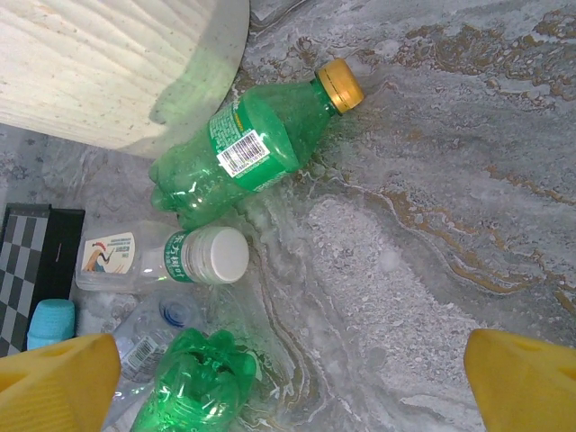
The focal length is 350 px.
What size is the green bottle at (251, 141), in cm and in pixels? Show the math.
Actual size ≈ 15.7 cm
Endpoints: (152, 202), (355, 80)
Apparent size = √((355 - 152)² + (202 - 80)²) = 237 px
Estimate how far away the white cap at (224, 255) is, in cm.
24.7
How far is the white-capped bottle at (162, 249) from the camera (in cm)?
26.6
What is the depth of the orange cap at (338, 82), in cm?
20.7
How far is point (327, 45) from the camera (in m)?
0.26
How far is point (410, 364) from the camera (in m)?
0.18
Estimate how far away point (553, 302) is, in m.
0.15
